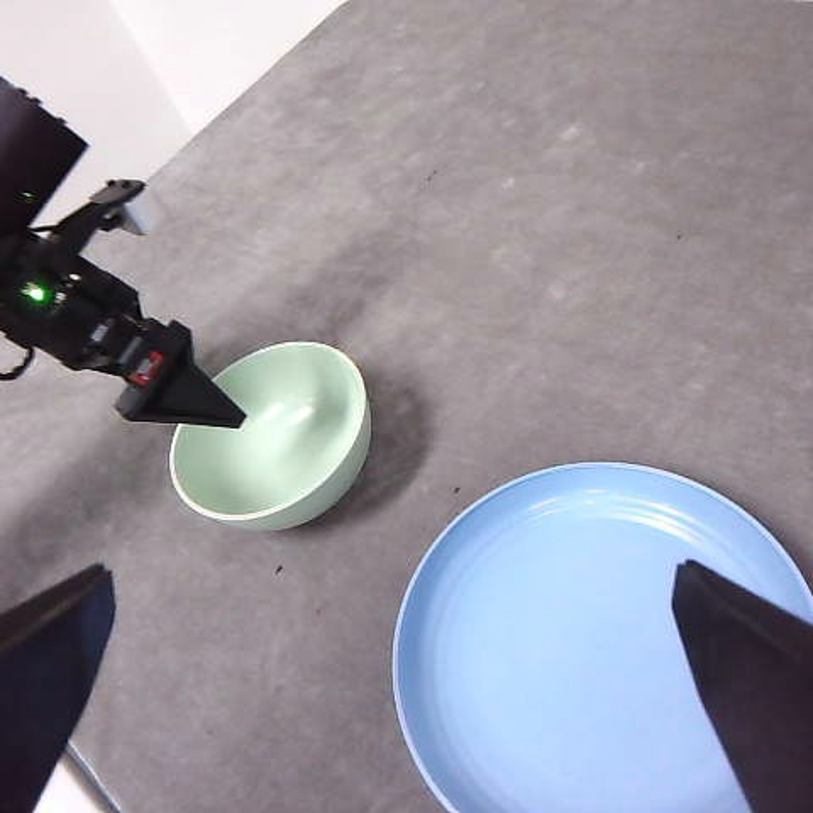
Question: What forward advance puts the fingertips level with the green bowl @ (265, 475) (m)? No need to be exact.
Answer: 0.37 m

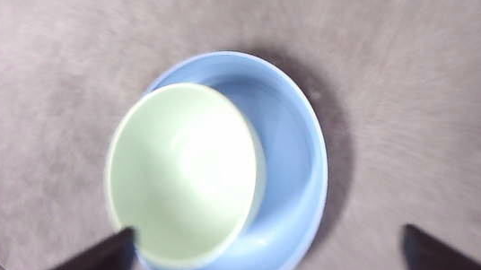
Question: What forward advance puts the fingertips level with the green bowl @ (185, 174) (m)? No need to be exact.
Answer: 0.22 m

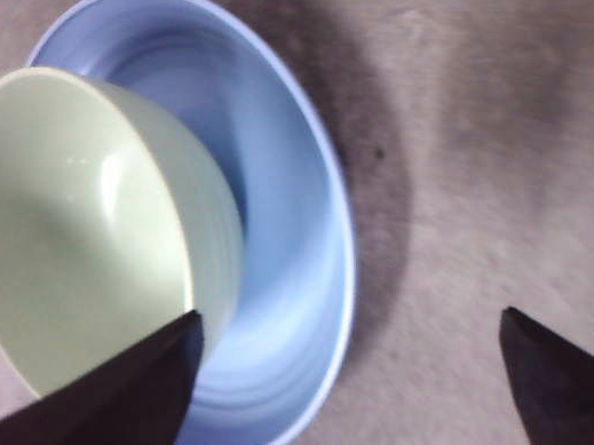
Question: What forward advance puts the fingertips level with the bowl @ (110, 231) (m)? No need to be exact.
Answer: 0.13 m

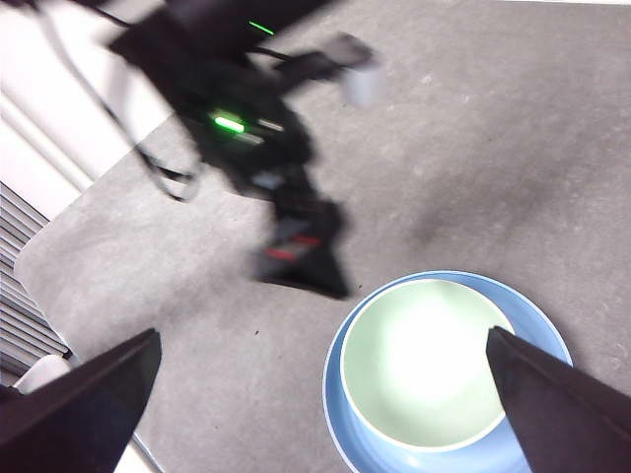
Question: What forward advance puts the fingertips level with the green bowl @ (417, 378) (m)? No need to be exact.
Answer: 0.20 m

